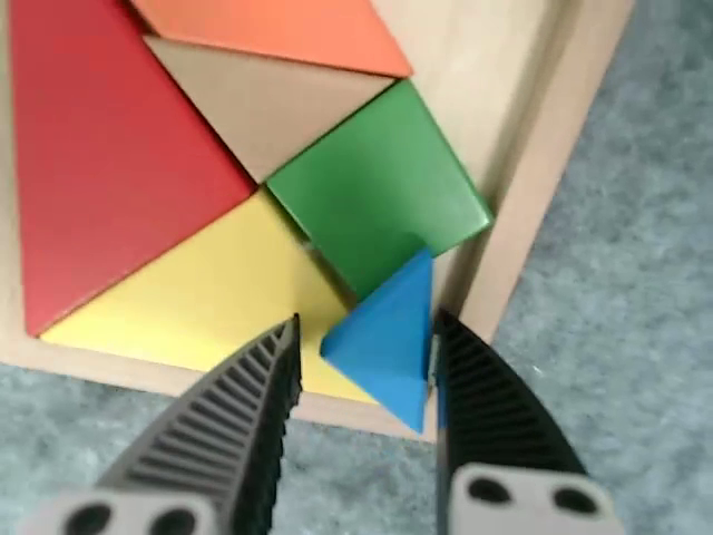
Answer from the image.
**How far does the camera sit from pixel <396, 91>, in cm? Return JSON.**
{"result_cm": 9}

**Where along the depth axis is the blue triangle at <384, 336>, counting from the camera, in cm? Return JSON.**
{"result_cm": 10}

**How far is pixel <19, 86> from the green square at <372, 185>, in cm? Return JSON.**
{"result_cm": 7}

